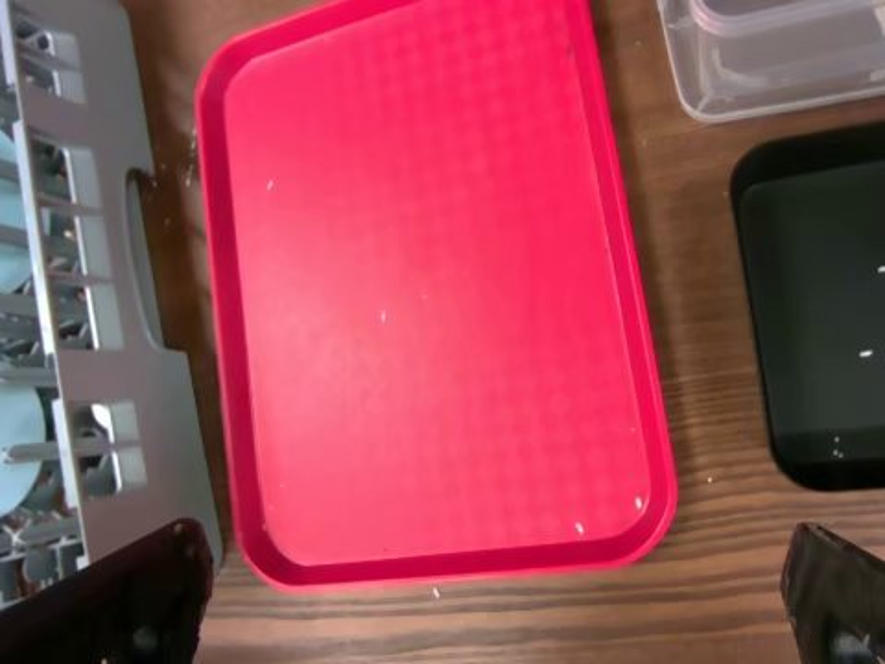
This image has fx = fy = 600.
| fingers to the red tray seen at (450, 439) forward along the approach axis | 258 mm |
| sideways move to the red tray seen at (450, 439) | left by 32 mm |
